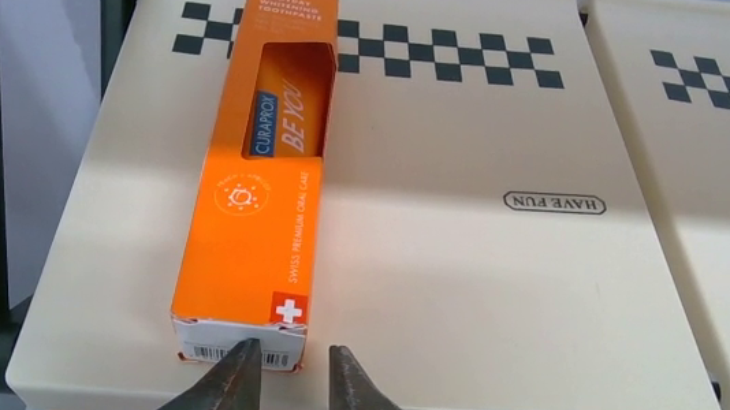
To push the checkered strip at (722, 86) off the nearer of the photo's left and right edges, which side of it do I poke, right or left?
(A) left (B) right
(A) left

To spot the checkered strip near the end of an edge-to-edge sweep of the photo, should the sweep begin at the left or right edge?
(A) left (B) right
(A) left

